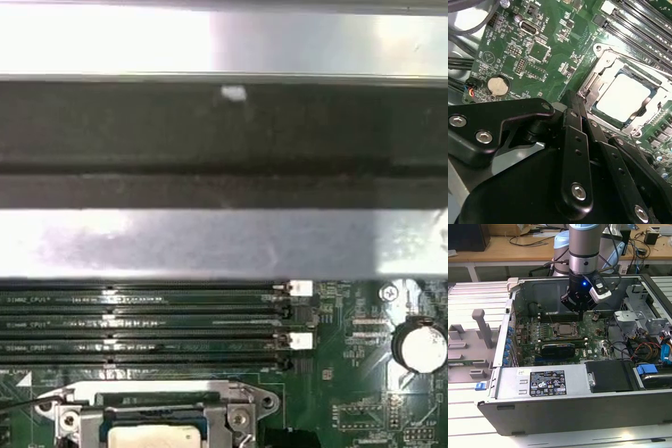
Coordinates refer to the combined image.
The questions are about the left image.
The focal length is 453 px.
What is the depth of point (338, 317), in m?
0.20
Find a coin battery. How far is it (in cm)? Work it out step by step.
Position in the image: (421, 344)
Edge pixels: (420, 316), (420, 373)
Apparent span = 373 - 316 = 57 px
Real span ≈ 2.4 cm
Distance from the camera = focal length × real span / apparent span = 453 × 2.4 / 57 = 19.1 cm
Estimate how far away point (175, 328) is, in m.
0.19
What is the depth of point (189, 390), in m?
0.19
